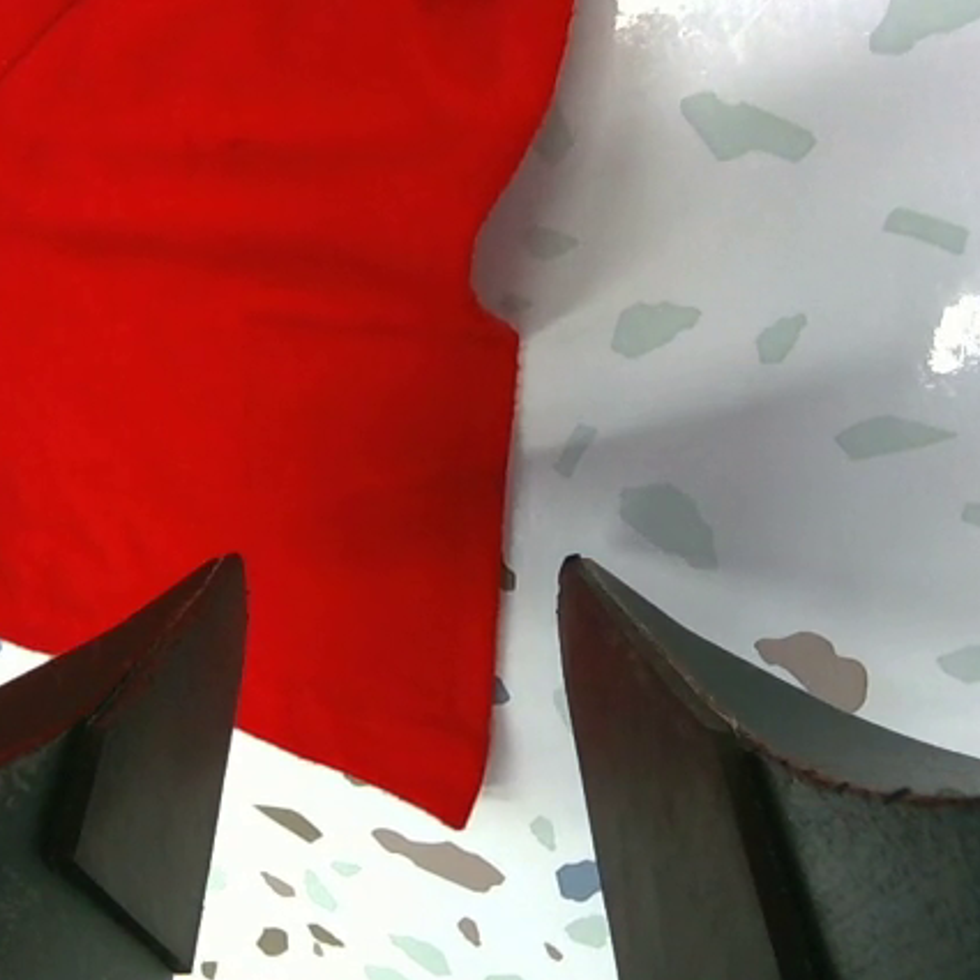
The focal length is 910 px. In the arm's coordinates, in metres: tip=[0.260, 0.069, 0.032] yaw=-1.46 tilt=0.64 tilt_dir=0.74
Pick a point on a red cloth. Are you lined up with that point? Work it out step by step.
Red cloth: pixel (100, 201)
Where the gripper would land if it went straight down: (450, 527)
Error right in the image ≈ -0.070 m
Error up in the image ≈ 0.057 m
Image right, in the arm's axes = (cos(yaw), sin(yaw)) = (cos(-1.46), sin(-1.46)) = (0.111, -0.994)
Image up, in the arm's axes = (-sin(yaw), cos(yaw)) = (0.994, 0.111)
Move = error right × image right + error up × image up = -0.070 × (0.111, -0.994) + 0.057 × (0.994, 0.111) = (0.049, 0.076) m
New position = tip + move = (0.260, 0.069) + (0.049, 0.076) = (0.309, 0.145) m
Length of the move = √(0.049² + 0.076²) = 0.090 m
Lined up (within 0.02 m)? 0.090 ≥ 0.02, so no
